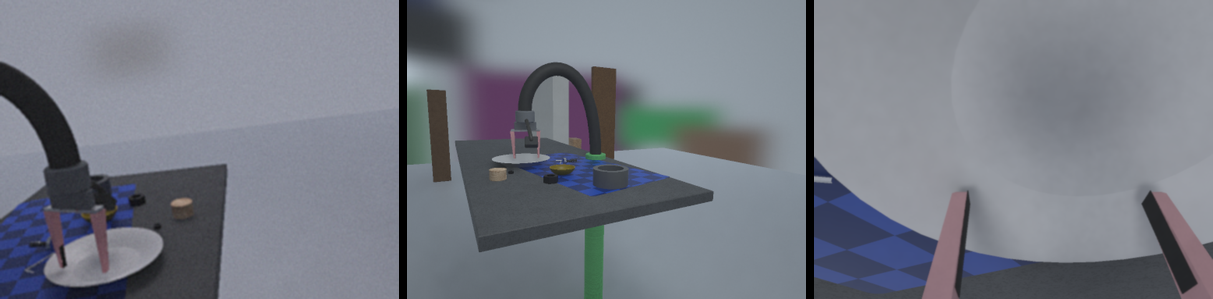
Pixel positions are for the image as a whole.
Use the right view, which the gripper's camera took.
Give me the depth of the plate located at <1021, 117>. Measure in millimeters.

approx. 103 mm

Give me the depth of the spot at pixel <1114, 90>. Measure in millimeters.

approx. 94 mm

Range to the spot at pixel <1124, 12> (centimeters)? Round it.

approx. 7 cm

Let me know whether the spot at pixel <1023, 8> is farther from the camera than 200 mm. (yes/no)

no

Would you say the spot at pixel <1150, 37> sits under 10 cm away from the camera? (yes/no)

yes

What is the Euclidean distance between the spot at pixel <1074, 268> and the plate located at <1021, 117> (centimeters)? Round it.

approx. 19 cm

